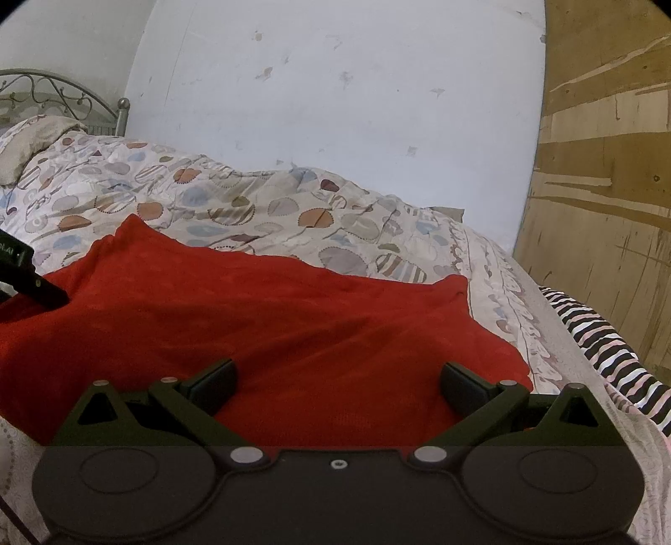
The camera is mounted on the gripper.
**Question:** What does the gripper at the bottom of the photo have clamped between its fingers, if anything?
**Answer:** Nothing

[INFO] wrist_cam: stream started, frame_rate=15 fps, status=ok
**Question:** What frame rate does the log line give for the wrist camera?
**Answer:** 15 fps

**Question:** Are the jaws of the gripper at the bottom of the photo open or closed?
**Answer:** The gripper is open, with its two fingers spread apart.

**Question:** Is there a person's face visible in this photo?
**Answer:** No

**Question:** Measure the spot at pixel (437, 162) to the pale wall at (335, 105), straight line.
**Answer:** 1.8 ft

